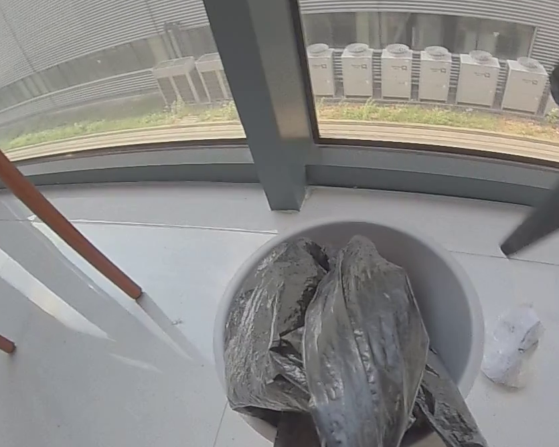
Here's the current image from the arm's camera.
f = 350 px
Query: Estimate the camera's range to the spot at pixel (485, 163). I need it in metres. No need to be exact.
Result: 0.61 metres
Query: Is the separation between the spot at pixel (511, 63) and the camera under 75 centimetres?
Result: Yes
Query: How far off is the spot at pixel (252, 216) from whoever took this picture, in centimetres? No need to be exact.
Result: 73 centimetres
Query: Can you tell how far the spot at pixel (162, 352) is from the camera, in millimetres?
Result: 562 millimetres
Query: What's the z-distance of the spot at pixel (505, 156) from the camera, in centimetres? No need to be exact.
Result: 62 centimetres
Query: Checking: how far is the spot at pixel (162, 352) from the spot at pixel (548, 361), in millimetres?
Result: 629 millimetres
